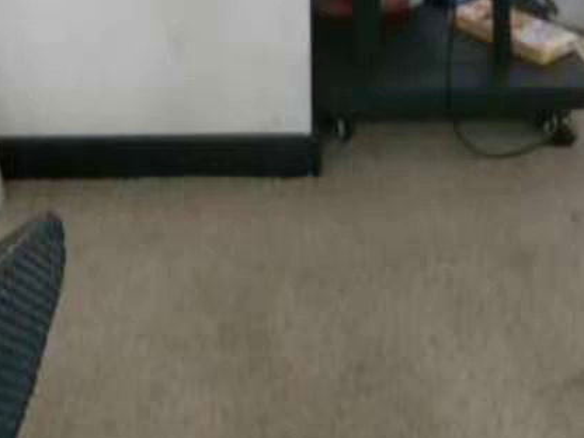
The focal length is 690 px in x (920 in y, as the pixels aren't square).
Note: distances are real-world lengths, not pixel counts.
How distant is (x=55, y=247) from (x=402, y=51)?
0.957m

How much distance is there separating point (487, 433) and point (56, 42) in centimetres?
61.0

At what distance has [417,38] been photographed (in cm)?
106.0

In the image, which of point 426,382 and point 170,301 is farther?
point 170,301

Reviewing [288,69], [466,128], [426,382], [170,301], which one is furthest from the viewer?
[466,128]

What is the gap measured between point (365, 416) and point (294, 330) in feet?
0.380

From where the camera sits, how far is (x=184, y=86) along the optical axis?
882mm

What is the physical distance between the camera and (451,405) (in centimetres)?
64.1

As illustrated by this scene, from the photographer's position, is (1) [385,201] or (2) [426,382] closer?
(2) [426,382]

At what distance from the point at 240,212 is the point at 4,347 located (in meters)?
0.776

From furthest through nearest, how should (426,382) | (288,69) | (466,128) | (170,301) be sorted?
(466,128)
(288,69)
(170,301)
(426,382)

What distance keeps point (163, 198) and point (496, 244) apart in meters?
0.416

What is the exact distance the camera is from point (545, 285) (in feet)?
2.492

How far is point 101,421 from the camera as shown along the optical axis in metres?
0.635

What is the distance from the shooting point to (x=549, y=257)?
797mm

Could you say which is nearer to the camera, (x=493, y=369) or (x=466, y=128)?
(x=493, y=369)

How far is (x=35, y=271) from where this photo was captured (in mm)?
104

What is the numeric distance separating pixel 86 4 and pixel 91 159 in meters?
0.160

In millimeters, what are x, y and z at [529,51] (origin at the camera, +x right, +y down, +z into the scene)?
(348, -182, 992)

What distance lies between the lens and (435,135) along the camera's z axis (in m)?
1.004

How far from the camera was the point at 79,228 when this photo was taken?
85.3 cm

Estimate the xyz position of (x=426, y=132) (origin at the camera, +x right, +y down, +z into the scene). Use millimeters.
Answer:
(199, -95, 1011)

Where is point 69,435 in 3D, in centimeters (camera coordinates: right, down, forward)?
(-19.8, 14.5, 62.3)
